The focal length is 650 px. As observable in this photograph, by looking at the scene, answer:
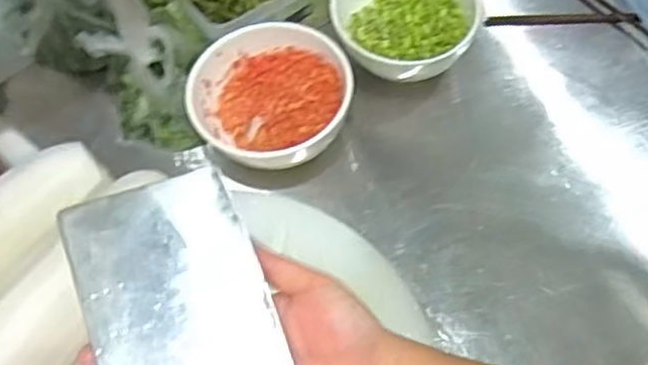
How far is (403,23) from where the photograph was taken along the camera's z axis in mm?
628

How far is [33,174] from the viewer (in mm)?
565

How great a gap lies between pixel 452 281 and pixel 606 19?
1.086ft

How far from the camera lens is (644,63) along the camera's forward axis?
62.8 cm

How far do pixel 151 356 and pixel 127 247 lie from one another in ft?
0.194

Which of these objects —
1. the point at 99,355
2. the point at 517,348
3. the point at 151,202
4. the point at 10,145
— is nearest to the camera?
the point at 99,355

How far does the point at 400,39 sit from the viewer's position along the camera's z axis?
61.9 centimetres

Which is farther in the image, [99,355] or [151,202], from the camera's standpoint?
[151,202]

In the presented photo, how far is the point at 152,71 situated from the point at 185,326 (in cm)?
30.0

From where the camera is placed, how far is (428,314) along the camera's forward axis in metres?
0.535

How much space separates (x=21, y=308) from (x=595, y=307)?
428 mm

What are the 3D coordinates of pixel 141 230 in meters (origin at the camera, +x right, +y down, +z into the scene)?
(-0.095, 0.026, 0.368)

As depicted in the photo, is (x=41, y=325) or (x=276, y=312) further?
(x=41, y=325)

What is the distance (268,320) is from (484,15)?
46.3 centimetres

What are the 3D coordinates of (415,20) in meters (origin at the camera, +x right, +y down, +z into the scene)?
(0.090, -0.154, 0.629)

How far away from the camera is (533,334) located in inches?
20.19

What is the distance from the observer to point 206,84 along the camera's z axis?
60.8 cm

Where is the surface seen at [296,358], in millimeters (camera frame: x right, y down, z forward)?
(-13, 95, 353)

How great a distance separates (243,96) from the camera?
0.617m

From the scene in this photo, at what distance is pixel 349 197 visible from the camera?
59.3 centimetres

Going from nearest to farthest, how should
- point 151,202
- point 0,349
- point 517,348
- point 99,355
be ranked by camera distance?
1. point 99,355
2. point 151,202
3. point 0,349
4. point 517,348

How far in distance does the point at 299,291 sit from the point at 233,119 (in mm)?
282

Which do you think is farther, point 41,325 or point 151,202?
point 41,325
